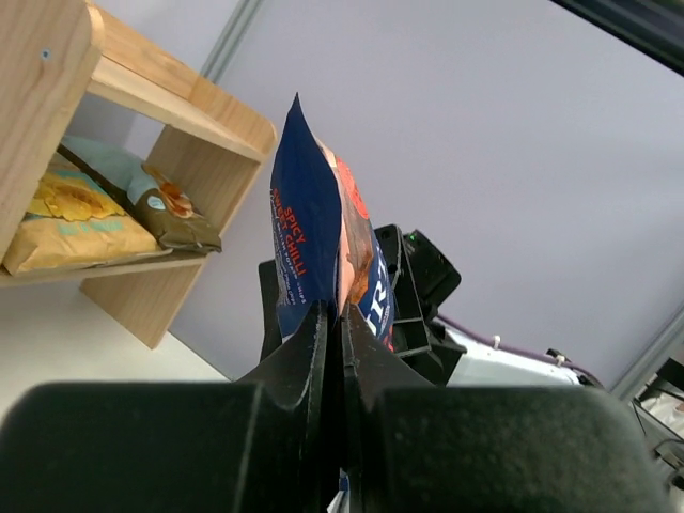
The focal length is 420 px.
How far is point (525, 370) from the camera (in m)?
0.466
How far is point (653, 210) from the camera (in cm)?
74.2
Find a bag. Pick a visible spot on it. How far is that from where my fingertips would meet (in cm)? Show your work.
Where the fingertips would meet: at (338, 314), depth: about 14.9 cm
Bag: at (328, 253), depth: about 14.3 cm
Ahead = object depth - fingertip depth = 14.3 - 14.9 = -0.6 cm
Right of the fingertips: about -0.3 cm
Down from the fingertips: about -2.2 cm
Total distance = sqrt(ahead^2 + right^2 + down^2) = sqrt((-0.6)^2 + (-0.3)^2 + (-2.2)^2) = 2.3 cm
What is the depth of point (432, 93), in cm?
80.5
